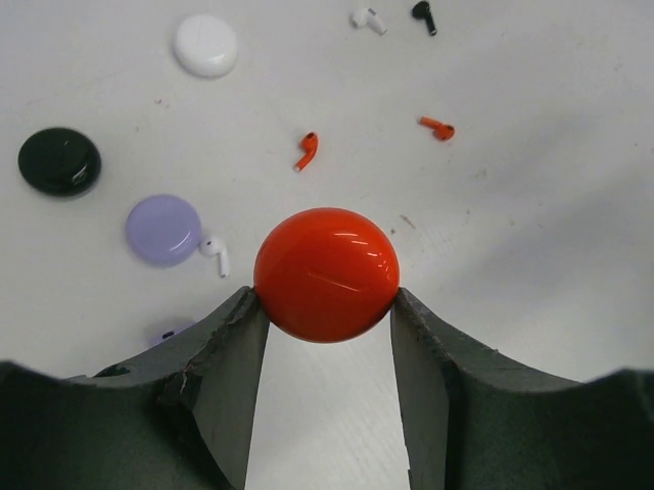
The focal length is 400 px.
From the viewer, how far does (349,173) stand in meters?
0.327

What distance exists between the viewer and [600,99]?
0.403 metres

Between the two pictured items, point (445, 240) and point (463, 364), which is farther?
point (445, 240)

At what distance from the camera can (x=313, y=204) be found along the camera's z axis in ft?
1.031

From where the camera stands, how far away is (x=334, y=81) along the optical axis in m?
0.341

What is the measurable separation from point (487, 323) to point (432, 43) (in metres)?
0.259

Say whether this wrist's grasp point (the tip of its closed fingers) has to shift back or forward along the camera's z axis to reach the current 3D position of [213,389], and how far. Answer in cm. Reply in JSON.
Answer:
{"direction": "back", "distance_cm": 6.9}

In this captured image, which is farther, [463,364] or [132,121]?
[132,121]

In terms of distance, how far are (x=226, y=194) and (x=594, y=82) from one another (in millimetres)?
387

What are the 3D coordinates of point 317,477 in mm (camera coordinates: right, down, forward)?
(-7, 158, 274)

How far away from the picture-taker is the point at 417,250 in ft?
1.067

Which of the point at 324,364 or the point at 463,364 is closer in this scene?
the point at 463,364

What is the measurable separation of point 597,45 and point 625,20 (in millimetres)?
56

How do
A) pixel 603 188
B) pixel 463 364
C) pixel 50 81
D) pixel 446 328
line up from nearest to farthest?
1. pixel 463 364
2. pixel 446 328
3. pixel 50 81
4. pixel 603 188

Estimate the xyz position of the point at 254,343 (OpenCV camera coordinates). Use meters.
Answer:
(-0.022, 0.029, 0.122)

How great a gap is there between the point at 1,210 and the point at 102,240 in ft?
0.219

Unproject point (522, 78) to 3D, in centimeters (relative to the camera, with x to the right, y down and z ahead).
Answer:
(19.0, -16.7, 38.7)

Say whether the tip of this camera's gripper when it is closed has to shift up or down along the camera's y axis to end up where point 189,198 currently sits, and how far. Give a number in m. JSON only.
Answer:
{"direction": "up", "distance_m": 0.055}

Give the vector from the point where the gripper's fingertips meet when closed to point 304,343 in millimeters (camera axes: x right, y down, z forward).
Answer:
(-17, 51, 141)

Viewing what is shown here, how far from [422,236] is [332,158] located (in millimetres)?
97

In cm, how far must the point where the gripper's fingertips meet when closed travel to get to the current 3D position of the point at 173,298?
16.8

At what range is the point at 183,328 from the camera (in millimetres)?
275

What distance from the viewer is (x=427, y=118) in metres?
0.349

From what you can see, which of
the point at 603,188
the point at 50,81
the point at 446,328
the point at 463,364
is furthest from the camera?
the point at 603,188

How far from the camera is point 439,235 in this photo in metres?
0.332

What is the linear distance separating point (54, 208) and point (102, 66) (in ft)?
0.379

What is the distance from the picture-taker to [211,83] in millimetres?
317
